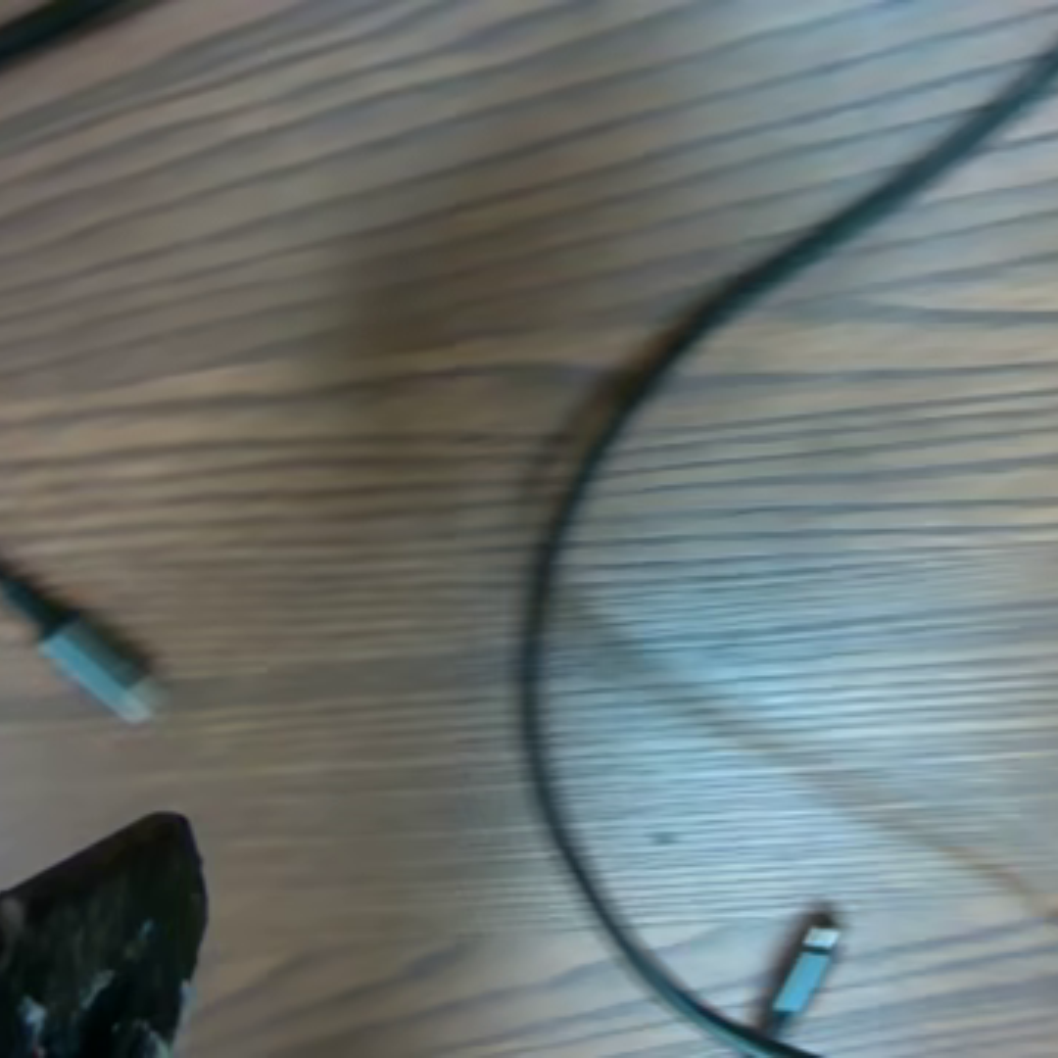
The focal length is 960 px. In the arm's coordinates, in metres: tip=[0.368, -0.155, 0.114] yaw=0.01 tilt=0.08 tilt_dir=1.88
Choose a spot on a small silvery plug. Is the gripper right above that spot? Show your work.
Small silvery plug: pixel (806, 965)
Where the gripper would land: (656, 481)
Gap right in the image ~ 0.044 m
Gap up in the image ~ -0.141 m
Image right, in the arm's axes = (cos(yaw), sin(yaw)) = (cos(0.01), sin(0.01)) = (1.000, 0.010)
Image up, in the arm's axes = (-sin(yaw), cos(yaw)) = (-0.010, 1.000)
Move = gap right * image right + gap up * image up = 0.044 * (1.000, 0.010) + (-0.141) * (-0.010, 1.000) = (0.045, -0.141) m
New position = tip + move = (0.368, -0.155) + (0.045, -0.141) = (0.413, -0.296) m
Distance to move = sqrt(0.045**2 + (-0.141)**2) = 0.148 m
Lined up (within 0.02 m)? 0.148 >= 0.02, so no
